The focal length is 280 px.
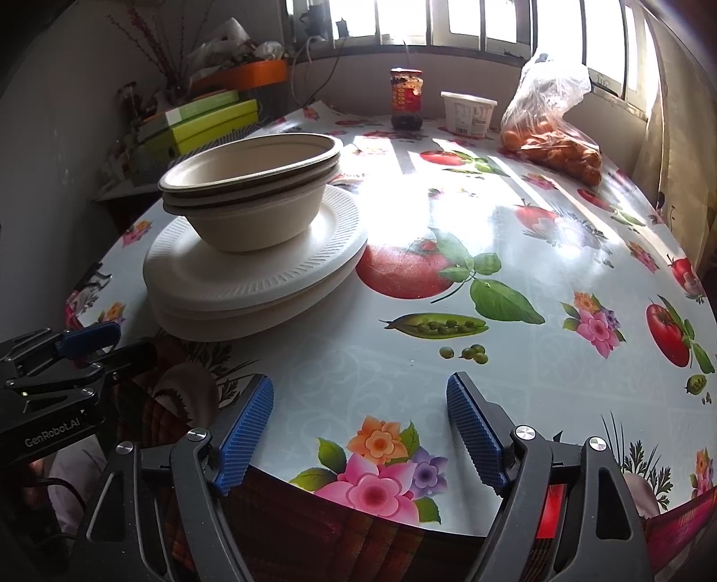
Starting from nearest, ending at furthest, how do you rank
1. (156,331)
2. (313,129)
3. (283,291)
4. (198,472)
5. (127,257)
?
(198,472) → (283,291) → (156,331) → (127,257) → (313,129)

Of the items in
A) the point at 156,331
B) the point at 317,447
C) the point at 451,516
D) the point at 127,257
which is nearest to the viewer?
the point at 451,516

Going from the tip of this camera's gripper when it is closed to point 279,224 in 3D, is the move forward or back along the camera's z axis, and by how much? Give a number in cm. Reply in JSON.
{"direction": "forward", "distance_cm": 2.8}

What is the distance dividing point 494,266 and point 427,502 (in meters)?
0.157

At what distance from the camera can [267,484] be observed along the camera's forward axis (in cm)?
9.3

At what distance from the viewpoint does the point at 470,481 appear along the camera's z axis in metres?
0.089

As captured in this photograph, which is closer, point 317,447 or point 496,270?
point 317,447

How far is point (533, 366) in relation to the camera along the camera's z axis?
0.404ft

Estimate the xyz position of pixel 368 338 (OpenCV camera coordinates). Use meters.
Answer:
(0.005, 0.018, 0.145)

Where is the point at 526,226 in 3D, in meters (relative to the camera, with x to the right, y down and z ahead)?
(0.157, -0.072, 0.215)

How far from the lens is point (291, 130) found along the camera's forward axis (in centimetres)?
50.9

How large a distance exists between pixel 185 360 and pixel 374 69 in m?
0.802

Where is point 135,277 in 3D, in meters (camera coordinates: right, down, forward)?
(-0.221, -0.026, 0.207)

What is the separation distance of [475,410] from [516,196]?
0.272 metres

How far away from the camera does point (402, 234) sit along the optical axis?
0.209 metres

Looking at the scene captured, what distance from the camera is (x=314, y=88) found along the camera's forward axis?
0.627 m

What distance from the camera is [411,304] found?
159mm

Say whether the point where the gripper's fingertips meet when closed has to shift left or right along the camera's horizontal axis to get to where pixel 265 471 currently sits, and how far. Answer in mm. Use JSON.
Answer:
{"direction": "left", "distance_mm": 40}

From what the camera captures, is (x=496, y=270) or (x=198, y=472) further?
(x=496, y=270)

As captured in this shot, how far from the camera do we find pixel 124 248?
0.257 m

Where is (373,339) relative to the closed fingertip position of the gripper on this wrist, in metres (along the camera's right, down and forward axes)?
(0.007, -0.018, 0.015)

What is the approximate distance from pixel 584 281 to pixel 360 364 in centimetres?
18.6

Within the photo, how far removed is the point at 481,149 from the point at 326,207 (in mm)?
350

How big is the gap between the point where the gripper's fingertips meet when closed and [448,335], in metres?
0.053

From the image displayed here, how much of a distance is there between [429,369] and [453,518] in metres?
0.073

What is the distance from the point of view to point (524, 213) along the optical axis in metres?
0.230

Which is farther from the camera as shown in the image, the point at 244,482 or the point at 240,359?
the point at 240,359
